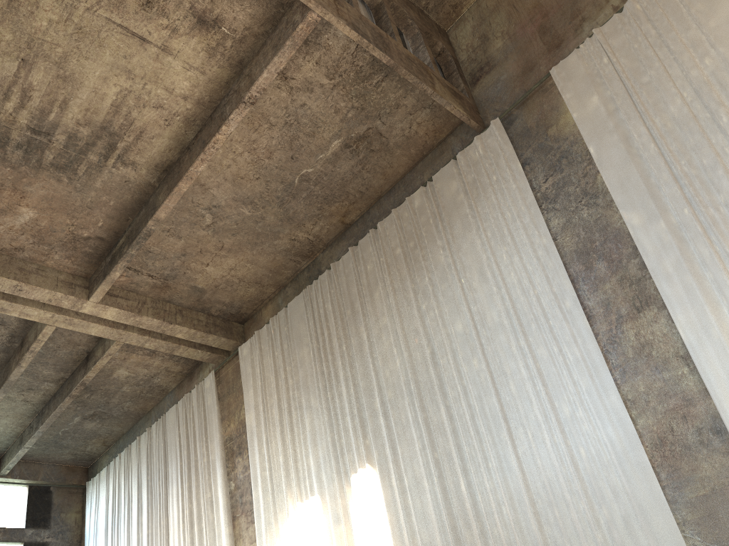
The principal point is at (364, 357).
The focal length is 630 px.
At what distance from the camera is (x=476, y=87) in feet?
35.4

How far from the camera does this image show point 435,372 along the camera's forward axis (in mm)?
9779

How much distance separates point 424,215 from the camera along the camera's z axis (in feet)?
35.4

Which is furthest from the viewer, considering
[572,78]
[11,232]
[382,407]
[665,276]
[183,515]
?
[183,515]

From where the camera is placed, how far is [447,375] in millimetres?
9584

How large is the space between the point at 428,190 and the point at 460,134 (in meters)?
1.10

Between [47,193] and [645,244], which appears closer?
[645,244]

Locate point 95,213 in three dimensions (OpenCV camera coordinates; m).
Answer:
(-4.79, -2.56, 11.12)

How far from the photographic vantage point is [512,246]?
30.2ft

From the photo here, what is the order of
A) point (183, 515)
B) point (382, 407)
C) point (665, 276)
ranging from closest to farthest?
1. point (665, 276)
2. point (382, 407)
3. point (183, 515)

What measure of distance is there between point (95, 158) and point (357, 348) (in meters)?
5.36

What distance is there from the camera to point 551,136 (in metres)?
9.36

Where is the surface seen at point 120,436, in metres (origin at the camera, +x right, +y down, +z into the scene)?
(-7.32, 2.39, 18.78)

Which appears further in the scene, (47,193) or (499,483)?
(47,193)

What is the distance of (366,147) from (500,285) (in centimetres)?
368

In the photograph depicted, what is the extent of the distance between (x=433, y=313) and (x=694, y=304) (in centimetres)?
400

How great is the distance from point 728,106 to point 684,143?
0.58 m

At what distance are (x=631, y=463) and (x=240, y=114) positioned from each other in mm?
7196

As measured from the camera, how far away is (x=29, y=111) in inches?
363

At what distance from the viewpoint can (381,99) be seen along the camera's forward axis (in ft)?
33.3

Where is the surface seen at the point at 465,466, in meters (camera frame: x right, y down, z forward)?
(1.45, 1.57, 9.01)

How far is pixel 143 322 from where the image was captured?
43.3ft

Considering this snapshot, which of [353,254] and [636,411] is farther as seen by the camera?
[353,254]
